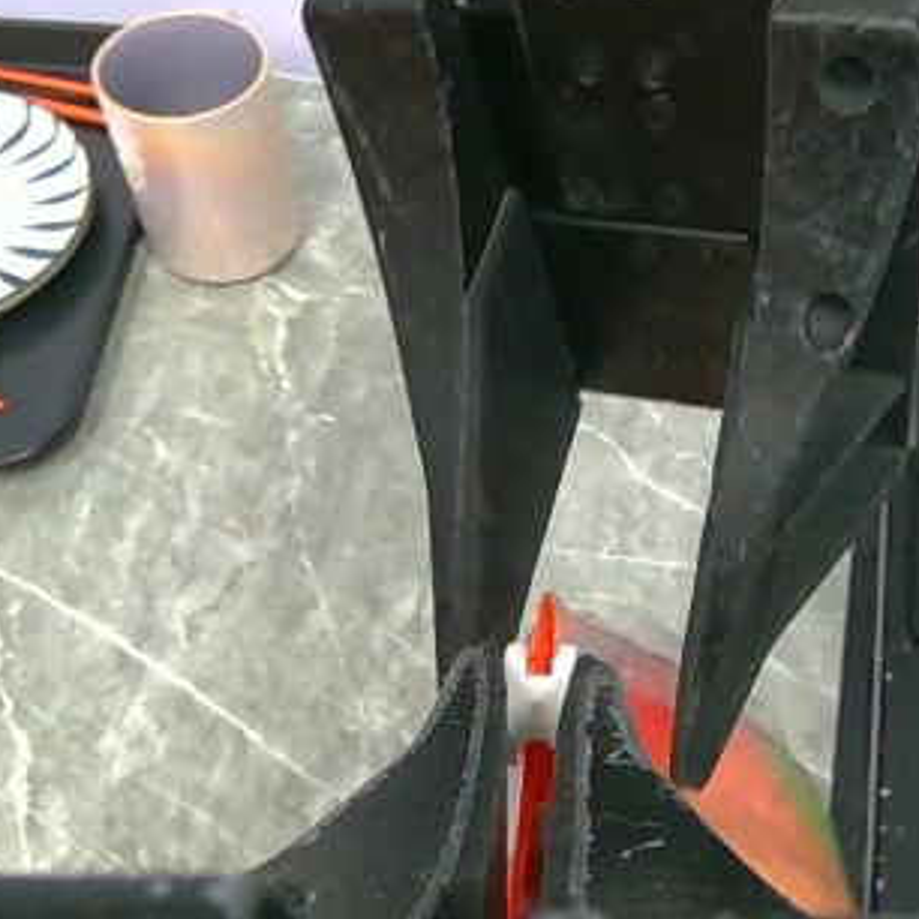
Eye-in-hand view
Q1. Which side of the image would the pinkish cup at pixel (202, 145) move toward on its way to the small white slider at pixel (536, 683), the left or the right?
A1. Right

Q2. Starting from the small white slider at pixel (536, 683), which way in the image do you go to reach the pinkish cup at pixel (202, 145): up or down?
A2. Up

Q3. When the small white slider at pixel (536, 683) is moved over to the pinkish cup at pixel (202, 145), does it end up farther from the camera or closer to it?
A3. Farther

